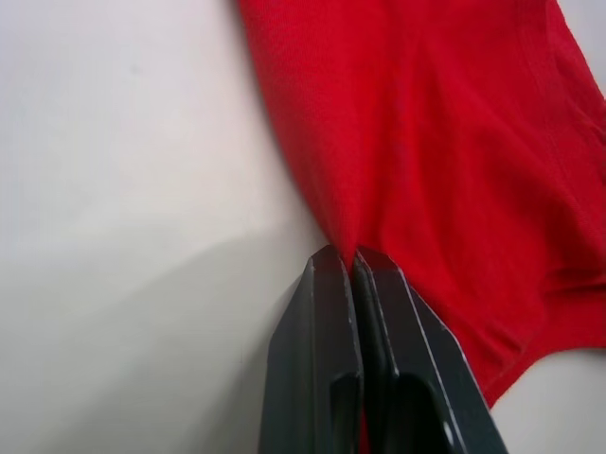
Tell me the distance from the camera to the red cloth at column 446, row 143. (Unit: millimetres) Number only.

123

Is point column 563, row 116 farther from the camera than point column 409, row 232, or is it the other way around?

point column 563, row 116

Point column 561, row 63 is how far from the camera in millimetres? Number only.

188

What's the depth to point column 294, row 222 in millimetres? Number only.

94

